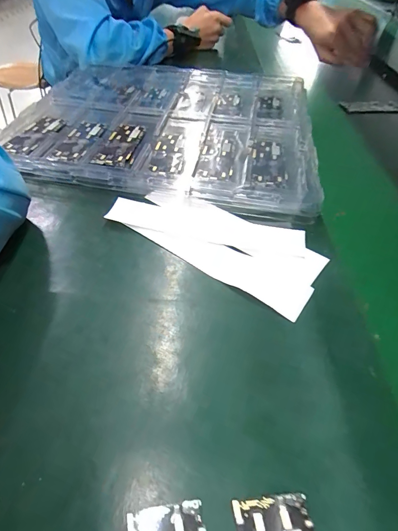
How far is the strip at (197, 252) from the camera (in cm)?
33.8
